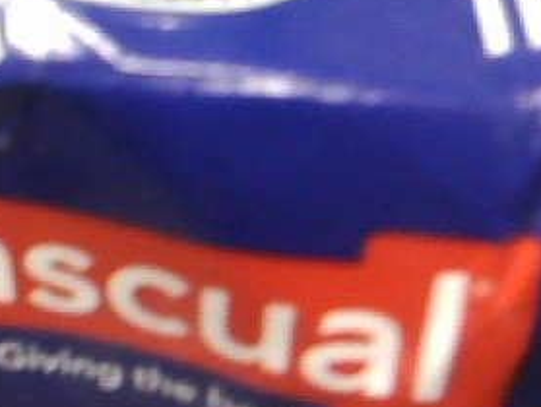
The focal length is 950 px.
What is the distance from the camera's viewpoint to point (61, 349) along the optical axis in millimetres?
65

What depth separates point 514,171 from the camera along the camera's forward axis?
0.184 ft

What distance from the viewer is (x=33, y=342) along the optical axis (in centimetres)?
6.5

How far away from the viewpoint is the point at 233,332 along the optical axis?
64 mm

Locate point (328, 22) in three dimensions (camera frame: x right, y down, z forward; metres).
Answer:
(0.003, -0.010, 0.054)

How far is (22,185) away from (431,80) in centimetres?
2.4

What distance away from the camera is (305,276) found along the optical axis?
0.060 m

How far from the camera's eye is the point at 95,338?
0.064 metres

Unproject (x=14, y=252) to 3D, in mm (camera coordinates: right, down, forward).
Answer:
(-16, 3, 59)

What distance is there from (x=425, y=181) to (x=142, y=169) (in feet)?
0.053

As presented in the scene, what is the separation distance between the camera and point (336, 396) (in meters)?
0.068

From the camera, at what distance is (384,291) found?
61mm

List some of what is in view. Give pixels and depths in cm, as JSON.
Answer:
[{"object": "carton", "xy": [161, 49], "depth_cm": 5.2}]
